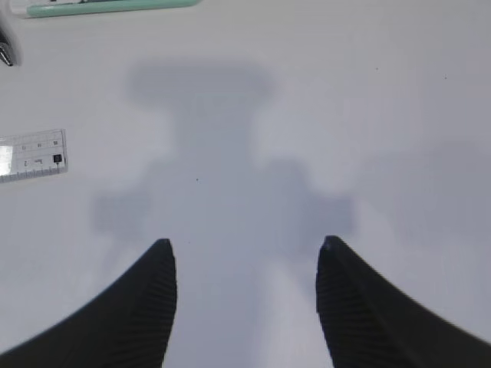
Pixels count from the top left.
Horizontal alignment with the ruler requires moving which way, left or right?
left
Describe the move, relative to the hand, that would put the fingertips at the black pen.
left 6.2 inches; up 1.6 inches; forward 6.8 inches
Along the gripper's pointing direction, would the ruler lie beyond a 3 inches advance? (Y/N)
Y
